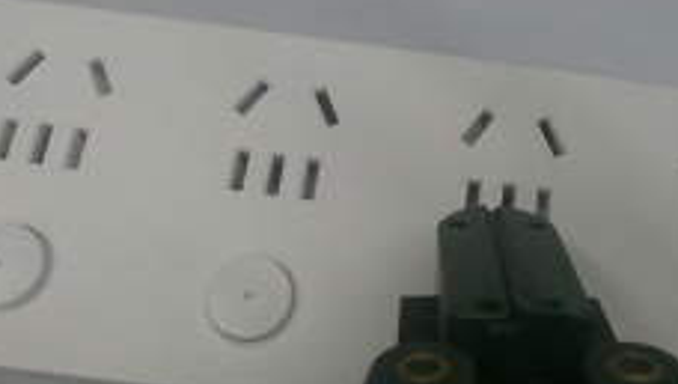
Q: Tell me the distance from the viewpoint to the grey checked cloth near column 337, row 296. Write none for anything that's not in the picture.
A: none
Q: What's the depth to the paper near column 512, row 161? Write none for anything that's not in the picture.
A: none
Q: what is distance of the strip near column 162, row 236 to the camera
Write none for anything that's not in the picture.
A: The strip near column 162, row 236 appears at a camera distance of 115mm.
